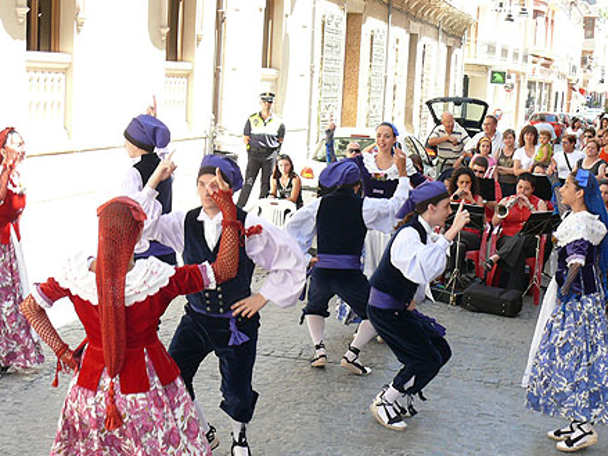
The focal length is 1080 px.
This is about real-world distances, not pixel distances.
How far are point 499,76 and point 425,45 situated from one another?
45.4 ft

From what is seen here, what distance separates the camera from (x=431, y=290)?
1125 cm

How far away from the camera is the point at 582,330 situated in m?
6.66

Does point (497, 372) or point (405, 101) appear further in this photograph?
point (405, 101)

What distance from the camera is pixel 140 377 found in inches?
176

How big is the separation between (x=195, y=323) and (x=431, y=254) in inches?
61.1

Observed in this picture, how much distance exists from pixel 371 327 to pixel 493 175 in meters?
5.50

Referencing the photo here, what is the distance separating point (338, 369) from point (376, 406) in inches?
52.9

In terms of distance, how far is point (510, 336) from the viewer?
9.80 m

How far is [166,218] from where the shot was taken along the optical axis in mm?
5758

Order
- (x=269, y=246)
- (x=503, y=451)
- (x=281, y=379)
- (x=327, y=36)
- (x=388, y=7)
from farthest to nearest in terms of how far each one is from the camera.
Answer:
(x=388, y=7) > (x=327, y=36) > (x=281, y=379) > (x=503, y=451) > (x=269, y=246)

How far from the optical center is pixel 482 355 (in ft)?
29.4

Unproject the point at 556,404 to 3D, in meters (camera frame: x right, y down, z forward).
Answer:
(1.56, 1.09, 6.66)

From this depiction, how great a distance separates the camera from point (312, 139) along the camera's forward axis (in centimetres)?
2426

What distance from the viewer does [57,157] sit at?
12.3 meters

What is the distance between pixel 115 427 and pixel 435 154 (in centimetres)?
1314

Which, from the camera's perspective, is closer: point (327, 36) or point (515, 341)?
point (515, 341)

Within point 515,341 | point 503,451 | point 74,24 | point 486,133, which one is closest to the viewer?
point 503,451

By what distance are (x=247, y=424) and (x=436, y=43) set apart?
3732 centimetres

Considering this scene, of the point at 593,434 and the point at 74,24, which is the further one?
the point at 74,24

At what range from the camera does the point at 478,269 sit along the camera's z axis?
11.5 m

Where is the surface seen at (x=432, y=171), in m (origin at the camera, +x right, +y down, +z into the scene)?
(2.09, -0.92, 17.57)

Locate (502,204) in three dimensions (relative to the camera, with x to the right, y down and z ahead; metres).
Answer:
(2.09, -0.25, 11.46)
